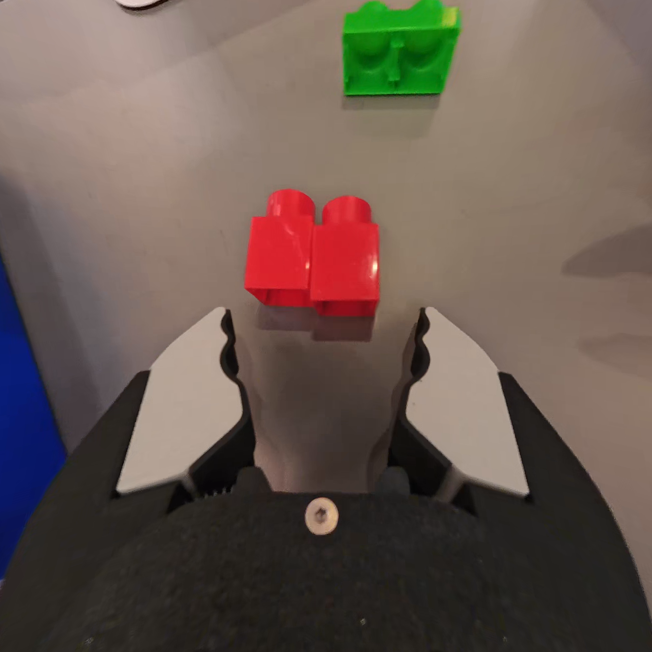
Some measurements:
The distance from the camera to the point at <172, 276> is 170 millimeters.
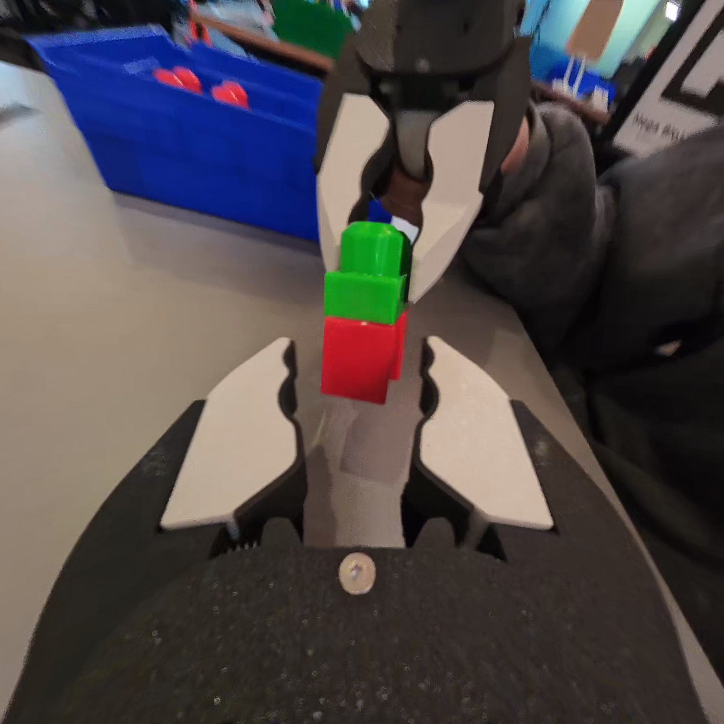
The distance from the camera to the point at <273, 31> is 1241 millimeters.
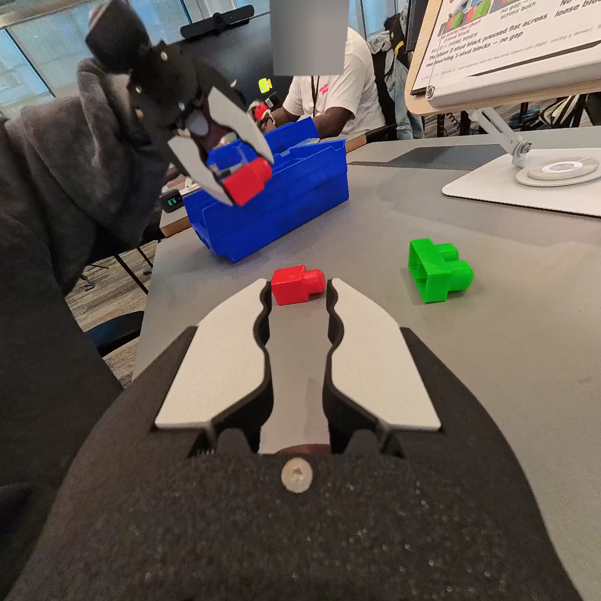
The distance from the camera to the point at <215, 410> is 65 millimeters.
